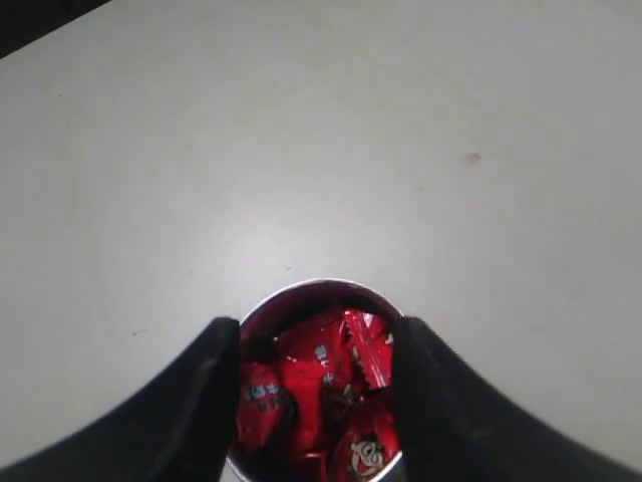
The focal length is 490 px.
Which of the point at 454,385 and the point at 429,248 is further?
the point at 429,248

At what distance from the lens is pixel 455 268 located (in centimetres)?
24.2

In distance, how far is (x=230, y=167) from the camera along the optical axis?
32.6cm

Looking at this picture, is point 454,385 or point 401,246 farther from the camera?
point 401,246

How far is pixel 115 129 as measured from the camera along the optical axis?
15.19 inches

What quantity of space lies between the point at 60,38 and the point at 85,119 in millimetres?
157

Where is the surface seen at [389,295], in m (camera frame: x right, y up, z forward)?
(0.035, -0.037, 0.243)

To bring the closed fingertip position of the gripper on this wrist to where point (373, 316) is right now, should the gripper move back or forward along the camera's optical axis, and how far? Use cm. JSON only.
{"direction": "forward", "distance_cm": 4.1}

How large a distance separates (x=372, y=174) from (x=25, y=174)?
10.75 inches

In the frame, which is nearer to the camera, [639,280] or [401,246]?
[639,280]

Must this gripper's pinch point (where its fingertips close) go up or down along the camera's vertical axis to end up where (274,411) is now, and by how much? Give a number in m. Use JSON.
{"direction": "down", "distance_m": 0.026}

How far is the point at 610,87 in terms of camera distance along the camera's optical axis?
278 mm

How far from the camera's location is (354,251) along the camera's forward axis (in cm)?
26.3

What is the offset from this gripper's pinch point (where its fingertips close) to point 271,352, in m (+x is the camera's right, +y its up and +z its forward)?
(-0.016, -0.014, 0.051)

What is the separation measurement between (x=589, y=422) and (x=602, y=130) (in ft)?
0.499

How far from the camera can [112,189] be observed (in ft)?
1.131

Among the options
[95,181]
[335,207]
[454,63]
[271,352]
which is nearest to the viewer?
[271,352]

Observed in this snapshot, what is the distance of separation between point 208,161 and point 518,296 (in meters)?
0.212

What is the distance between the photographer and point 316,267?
264mm

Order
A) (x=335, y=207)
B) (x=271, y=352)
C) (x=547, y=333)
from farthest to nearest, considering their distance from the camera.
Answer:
(x=335, y=207)
(x=547, y=333)
(x=271, y=352)

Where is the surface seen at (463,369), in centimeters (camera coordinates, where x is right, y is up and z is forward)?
(2.6, -2.7, 9.0)

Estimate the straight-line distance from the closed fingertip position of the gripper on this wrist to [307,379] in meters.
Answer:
0.043

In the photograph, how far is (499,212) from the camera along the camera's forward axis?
253mm

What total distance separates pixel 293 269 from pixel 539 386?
12.8 centimetres

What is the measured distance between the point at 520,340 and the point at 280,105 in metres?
0.220

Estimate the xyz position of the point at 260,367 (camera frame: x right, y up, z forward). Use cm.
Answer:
(-1.9, -4.8, 16.3)

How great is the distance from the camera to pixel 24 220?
351mm
